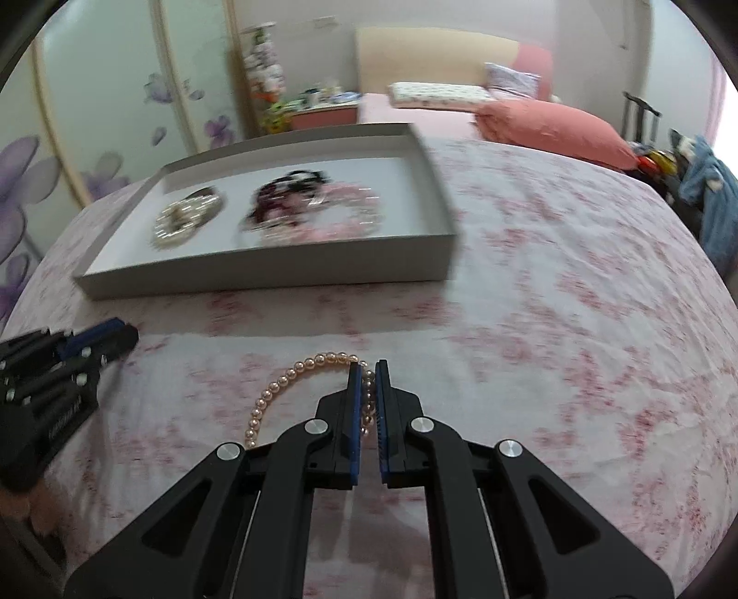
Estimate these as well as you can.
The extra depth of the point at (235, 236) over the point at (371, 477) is 10.5 cm.
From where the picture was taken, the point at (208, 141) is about 132.6 cm away.
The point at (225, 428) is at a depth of 11.4 cm.
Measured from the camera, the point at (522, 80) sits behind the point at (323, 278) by 120.0 cm.
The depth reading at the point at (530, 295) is 15.3 cm.
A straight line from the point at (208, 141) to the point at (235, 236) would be 167.8 cm long.
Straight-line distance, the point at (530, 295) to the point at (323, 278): 12.4 cm.
